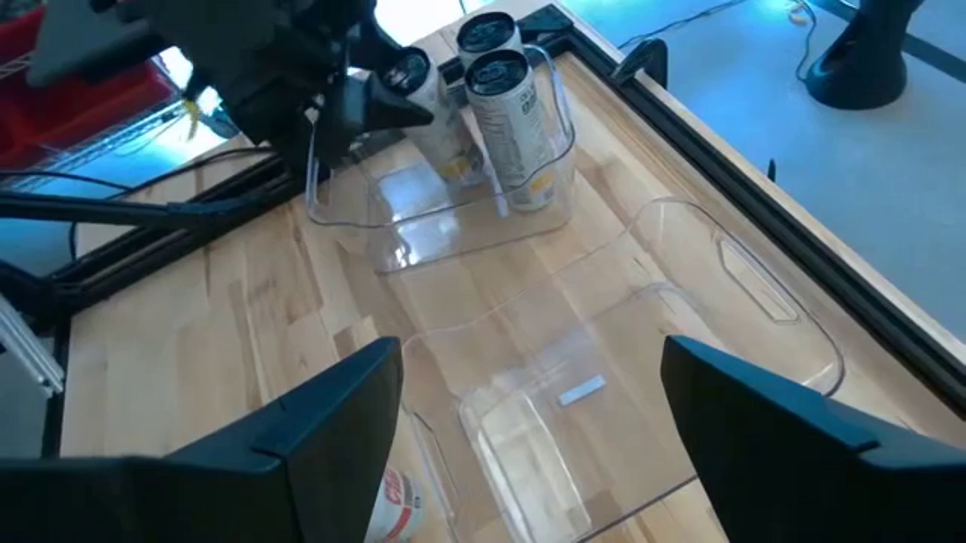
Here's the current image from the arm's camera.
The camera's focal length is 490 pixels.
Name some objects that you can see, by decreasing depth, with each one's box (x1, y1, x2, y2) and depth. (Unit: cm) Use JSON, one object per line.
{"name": "wire shelf", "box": [0, 97, 186, 192], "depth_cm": 206.7}
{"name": "red plastic bin", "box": [11, 62, 175, 149], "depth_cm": 198.7}
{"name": "red plastic bin", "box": [0, 97, 48, 169], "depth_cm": 192.5}
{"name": "clear plastic bin", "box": [306, 45, 575, 272], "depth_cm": 57.5}
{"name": "silver beverage can", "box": [379, 47, 486, 187], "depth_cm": 47.5}
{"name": "silver beverage can", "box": [456, 12, 522, 68], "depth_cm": 42.7}
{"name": "clear plastic bin", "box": [403, 199, 844, 543], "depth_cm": 40.8}
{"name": "silver beverage can", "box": [465, 50, 554, 211], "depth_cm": 39.0}
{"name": "white and red can", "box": [365, 466, 424, 543], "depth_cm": 34.6}

